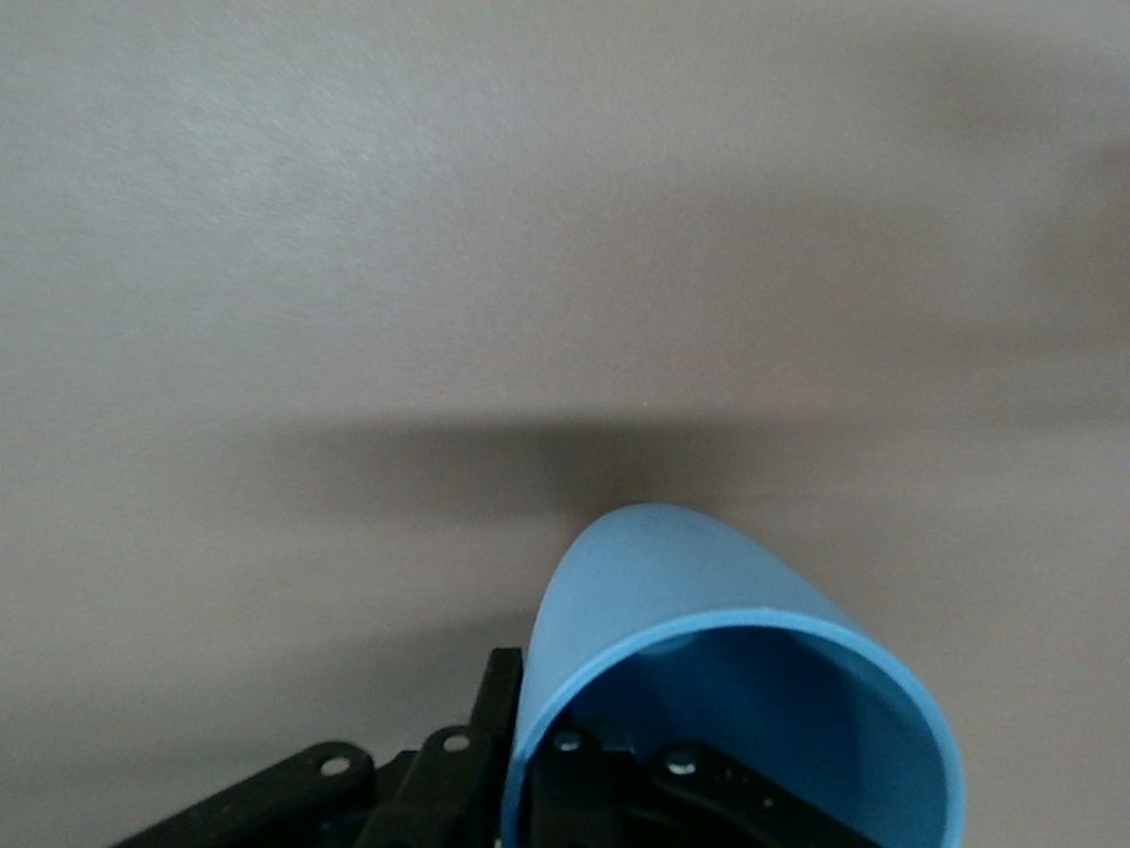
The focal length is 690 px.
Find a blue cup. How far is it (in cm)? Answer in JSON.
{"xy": [735, 670], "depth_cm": 20.0}
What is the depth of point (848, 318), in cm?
22.7
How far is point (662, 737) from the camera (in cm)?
19.8
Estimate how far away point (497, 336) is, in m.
0.21
